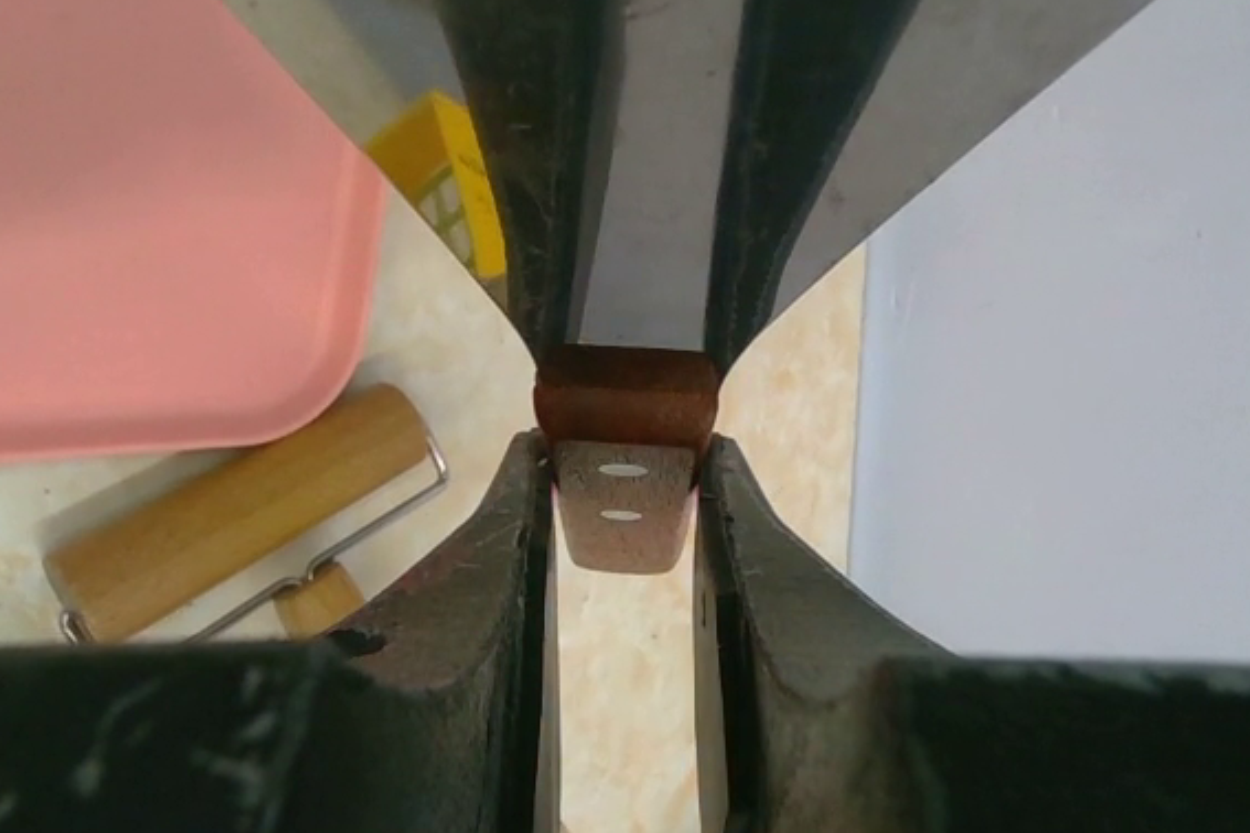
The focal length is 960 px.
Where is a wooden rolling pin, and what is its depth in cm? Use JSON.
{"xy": [146, 560], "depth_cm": 25.1}
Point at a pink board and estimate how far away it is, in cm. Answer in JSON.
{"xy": [56, 201], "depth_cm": 23.4}
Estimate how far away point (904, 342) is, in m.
0.591
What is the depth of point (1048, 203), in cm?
50.9
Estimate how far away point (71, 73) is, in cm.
23.1
